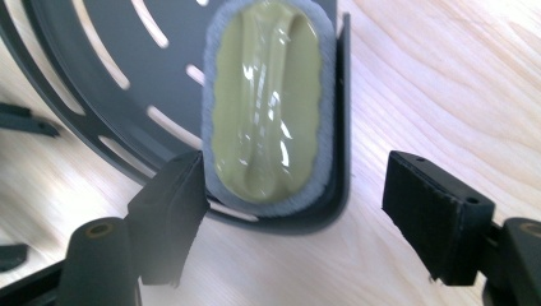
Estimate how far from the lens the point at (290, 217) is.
18.0 cm.

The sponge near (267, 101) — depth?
Roughly 14.6 cm from the viewpoint.

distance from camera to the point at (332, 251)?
About 19.5 cm from the camera.

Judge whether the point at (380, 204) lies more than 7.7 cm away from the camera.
Yes.

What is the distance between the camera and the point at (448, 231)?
Roughly 7.0 cm from the viewpoint.

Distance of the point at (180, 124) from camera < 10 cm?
No.

